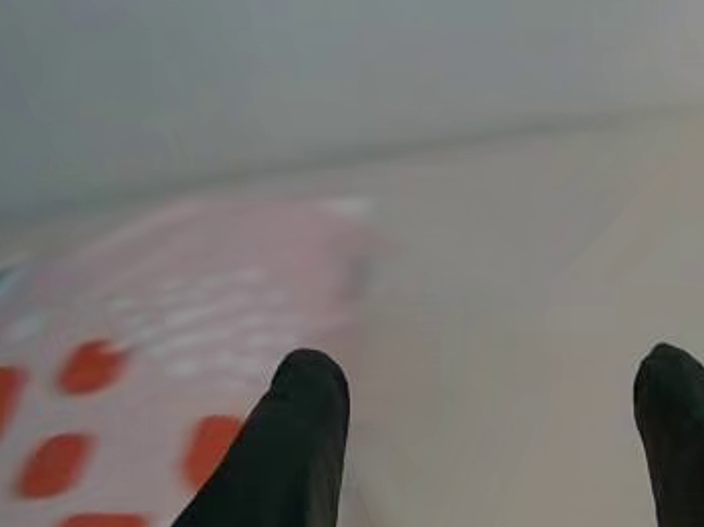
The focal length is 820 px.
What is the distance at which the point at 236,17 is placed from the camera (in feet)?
2.930

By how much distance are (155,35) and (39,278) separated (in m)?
0.370

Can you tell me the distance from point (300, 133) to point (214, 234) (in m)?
0.352

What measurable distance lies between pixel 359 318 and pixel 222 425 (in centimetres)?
27.2

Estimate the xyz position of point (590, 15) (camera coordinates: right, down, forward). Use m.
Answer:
(0.278, -0.290, 0.933)

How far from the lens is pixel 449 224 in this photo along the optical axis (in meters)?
0.837

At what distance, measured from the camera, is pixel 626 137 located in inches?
37.23

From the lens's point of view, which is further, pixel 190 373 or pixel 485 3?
pixel 485 3

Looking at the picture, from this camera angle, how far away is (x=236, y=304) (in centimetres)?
57.3

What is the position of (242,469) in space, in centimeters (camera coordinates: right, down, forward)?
(-1.0, 1.9, 7.9)

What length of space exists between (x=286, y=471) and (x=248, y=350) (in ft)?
1.534

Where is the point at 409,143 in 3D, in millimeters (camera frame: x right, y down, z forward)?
(70, -145, 994)

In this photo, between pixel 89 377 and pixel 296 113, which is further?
pixel 296 113

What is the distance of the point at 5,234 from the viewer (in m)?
0.954

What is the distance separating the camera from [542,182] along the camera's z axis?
2.893ft

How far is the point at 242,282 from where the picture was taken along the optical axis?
594 mm

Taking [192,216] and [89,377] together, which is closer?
[89,377]

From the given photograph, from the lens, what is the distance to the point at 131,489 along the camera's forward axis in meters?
0.446

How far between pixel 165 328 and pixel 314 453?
1.575 feet

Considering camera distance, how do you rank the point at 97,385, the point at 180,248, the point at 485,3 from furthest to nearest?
the point at 485,3
the point at 180,248
the point at 97,385

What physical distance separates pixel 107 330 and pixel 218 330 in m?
0.071

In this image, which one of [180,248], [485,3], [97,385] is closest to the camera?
[97,385]

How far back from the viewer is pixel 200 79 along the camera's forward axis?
36.31 inches
